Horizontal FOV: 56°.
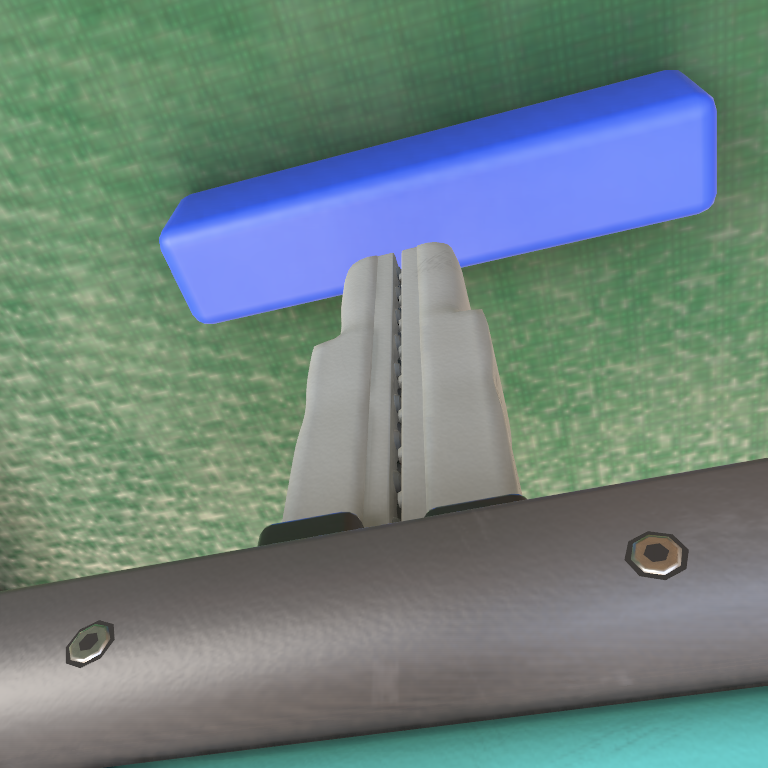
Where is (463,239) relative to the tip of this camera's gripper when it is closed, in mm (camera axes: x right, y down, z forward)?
(15, -17, 31)

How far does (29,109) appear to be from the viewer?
0.20m

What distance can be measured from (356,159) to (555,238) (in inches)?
2.18

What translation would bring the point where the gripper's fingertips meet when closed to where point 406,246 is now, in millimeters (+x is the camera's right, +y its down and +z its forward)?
(0, -16, 33)

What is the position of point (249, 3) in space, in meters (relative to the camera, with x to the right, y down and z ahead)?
(-0.033, -0.094, 0.179)

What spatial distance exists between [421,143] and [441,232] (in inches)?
0.97

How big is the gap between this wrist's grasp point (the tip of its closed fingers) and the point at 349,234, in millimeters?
39

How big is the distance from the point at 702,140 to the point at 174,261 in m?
0.13

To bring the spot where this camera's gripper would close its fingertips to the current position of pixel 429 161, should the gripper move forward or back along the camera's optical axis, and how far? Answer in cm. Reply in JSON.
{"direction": "forward", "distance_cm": 2.4}

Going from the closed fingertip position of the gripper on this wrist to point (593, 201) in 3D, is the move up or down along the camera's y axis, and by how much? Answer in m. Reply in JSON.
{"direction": "up", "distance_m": 0.025}

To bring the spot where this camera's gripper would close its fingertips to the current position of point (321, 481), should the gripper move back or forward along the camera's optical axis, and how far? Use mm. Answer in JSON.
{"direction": "back", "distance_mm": 57}

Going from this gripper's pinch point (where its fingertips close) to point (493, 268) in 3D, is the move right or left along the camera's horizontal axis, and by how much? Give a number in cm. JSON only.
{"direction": "right", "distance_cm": 2.8}

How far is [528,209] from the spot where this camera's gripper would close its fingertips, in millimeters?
46

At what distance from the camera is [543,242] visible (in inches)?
7.21

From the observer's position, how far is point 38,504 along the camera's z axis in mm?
286

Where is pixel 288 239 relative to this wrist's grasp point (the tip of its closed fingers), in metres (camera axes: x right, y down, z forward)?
(-0.030, -0.017, 0.032)

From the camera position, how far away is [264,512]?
286mm

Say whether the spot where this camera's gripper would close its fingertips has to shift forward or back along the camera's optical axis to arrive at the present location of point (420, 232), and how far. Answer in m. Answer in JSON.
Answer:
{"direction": "forward", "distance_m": 0.030}

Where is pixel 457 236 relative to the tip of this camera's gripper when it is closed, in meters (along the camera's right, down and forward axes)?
(0.013, -0.018, 0.031)

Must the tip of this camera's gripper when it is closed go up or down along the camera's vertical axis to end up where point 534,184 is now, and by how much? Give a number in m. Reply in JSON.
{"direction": "up", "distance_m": 0.029}
